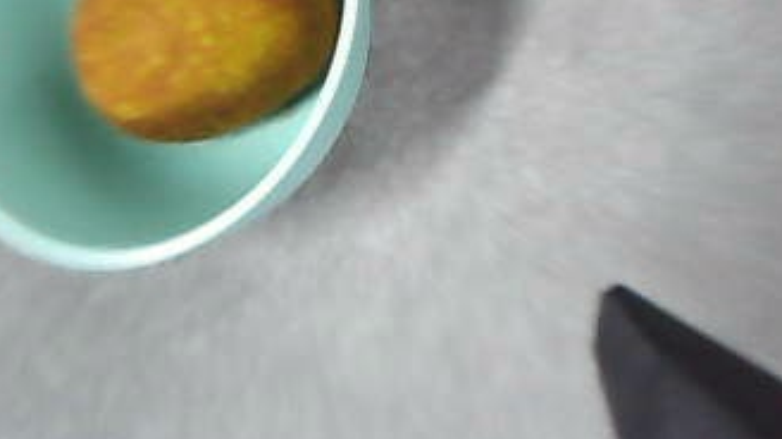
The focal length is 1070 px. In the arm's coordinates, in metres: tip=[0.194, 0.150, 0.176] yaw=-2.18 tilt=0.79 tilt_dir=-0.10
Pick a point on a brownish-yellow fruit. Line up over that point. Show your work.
Brownish-yellow fruit: at (206, 22)
Spot straight below the gripper: (540, 366)
Gap right in the image ≈ -0.066 m
Gap up in the image ≈ 0.079 m
Image right, in the arm's axes = (cos(yaw), sin(yaw)) = (cos(-2.18), sin(-2.18)) = (-0.572, -0.820)
Image up, in the arm's axes = (-sin(yaw), cos(yaw)) = (0.820, -0.572)
Move = gap right × image right + gap up × image up = -0.066 × (-0.572, -0.820) + 0.079 × (0.820, -0.572) = (0.103, 0.009) m
Goal = tip + move = (0.194, 0.150) + (0.103, 0.009) = (0.297, 0.159) m
Length of the move = √(0.103² + 0.009²) = 0.103 m
Lined up before moving (within 0.02 m)? 0.103 ≥ 0.02, so no
